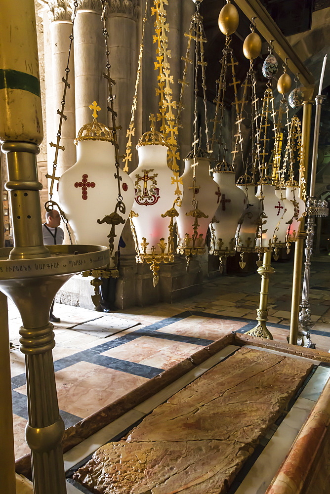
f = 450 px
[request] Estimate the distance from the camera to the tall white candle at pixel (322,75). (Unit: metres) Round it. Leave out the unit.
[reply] 4.0
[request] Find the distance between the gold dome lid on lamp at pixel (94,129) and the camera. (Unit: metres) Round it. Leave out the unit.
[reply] 1.7
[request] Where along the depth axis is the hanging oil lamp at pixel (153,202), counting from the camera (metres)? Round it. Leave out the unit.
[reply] 1.8
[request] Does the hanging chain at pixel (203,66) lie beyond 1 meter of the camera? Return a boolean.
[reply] true
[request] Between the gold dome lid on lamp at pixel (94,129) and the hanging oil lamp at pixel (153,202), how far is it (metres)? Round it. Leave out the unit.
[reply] 0.4
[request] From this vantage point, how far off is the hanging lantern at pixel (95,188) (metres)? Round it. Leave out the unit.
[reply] 1.5
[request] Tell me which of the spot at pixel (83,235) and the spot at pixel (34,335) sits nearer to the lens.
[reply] spot at pixel (34,335)
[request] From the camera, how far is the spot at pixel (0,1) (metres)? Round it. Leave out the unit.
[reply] 1.1
